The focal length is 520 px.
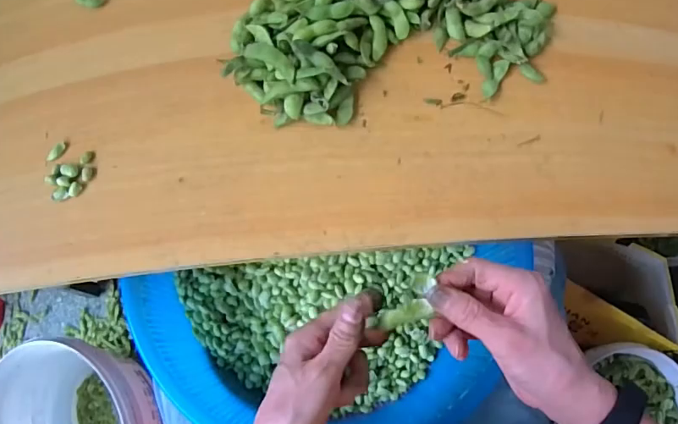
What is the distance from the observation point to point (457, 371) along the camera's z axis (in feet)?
1.732

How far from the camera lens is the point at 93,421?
97.2 cm

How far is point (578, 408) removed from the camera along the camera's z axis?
27.7 centimetres

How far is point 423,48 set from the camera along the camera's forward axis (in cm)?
41.7

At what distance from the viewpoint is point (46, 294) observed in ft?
3.553

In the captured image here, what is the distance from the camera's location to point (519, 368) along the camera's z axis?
291 mm

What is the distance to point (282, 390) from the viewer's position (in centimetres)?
31.6
